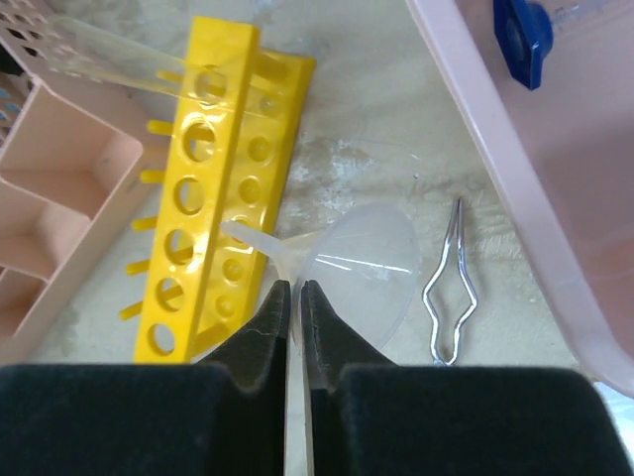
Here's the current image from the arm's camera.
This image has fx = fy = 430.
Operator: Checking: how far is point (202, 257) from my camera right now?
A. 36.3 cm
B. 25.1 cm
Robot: B. 25.1 cm
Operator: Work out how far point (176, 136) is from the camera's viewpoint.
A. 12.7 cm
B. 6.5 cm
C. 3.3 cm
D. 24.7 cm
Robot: D. 24.7 cm
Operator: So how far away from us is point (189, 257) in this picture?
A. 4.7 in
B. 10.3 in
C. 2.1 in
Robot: B. 10.3 in
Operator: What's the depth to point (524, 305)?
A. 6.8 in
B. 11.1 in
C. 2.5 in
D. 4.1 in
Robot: B. 11.1 in
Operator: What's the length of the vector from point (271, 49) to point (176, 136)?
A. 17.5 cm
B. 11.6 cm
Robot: B. 11.6 cm
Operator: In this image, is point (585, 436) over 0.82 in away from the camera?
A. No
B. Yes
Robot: B. Yes
